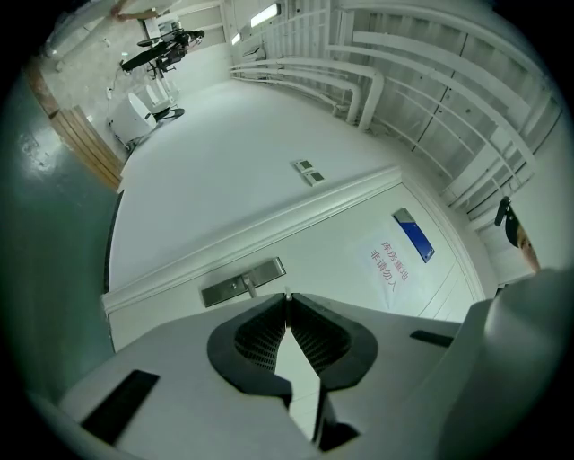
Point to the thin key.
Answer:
(288, 294)

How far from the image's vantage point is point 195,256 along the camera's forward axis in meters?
0.494

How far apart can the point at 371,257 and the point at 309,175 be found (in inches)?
19.43

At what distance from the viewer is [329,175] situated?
690 mm

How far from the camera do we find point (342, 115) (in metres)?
1.053

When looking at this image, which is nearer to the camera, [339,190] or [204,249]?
[204,249]

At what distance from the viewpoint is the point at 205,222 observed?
58.4 centimetres

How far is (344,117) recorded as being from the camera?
1.050m

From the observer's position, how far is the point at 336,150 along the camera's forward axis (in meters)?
0.801

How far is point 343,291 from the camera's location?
0.449 metres

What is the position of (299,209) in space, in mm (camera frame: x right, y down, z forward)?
(55, -80, 573)

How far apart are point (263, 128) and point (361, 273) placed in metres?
1.207

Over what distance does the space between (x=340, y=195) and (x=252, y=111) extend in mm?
1395

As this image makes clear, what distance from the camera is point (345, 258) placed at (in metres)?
0.502

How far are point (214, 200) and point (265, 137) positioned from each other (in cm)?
62.1

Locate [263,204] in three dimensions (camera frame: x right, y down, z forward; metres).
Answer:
(-0.106, -0.112, 0.617)

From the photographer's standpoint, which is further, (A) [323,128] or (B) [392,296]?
(A) [323,128]

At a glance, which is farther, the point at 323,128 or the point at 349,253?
the point at 323,128
